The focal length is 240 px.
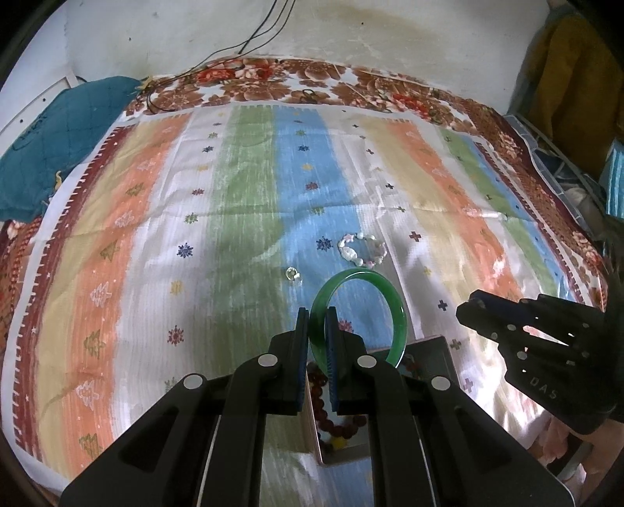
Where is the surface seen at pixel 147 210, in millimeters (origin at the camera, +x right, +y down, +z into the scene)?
(-263, -73, 303)

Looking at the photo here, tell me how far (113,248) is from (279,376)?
1.118 feet

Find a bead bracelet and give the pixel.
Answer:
(363, 250)

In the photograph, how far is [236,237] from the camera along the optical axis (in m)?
0.307

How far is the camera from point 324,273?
11.69 inches

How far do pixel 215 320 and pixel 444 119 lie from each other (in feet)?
3.040

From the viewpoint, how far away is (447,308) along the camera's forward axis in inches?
11.10

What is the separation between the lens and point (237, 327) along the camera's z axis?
0.237m

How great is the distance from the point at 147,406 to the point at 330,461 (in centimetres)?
18.6

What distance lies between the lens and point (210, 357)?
211 mm

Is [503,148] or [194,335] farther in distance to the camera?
[503,148]

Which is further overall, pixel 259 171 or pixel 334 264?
pixel 259 171

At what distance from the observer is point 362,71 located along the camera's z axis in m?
0.673

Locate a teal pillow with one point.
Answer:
[59,156]

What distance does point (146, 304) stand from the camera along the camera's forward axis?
22.7 centimetres

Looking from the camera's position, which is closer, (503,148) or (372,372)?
(372,372)

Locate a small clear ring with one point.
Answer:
(293, 274)

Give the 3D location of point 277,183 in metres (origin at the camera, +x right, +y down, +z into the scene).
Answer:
(-0.062, -0.120, 0.373)

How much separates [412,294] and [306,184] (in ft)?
0.774

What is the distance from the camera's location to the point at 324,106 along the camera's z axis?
0.580 m
